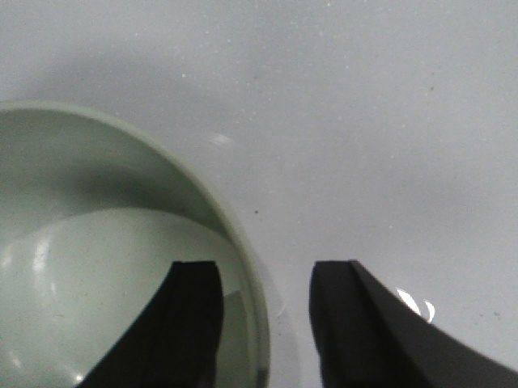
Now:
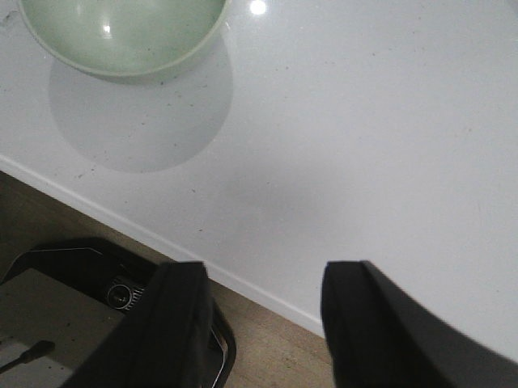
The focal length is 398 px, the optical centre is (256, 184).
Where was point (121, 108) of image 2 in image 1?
out of view
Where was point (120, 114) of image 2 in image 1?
out of view
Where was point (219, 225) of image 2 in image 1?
out of view
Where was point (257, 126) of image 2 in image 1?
out of view
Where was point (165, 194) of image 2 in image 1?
out of view
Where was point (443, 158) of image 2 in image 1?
out of view
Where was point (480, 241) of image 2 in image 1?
out of view
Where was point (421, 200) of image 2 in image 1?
out of view
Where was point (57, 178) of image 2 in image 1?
out of view
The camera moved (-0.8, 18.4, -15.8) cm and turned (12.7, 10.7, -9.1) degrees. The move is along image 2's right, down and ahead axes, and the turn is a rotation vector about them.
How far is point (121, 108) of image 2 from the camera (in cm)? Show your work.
Same point in image 1: out of view, so can't triangulate
Estimated depth: about 29.6 cm
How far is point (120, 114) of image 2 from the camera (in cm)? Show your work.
Same point in image 1: out of view, so can't triangulate
Estimated depth: about 29.5 cm
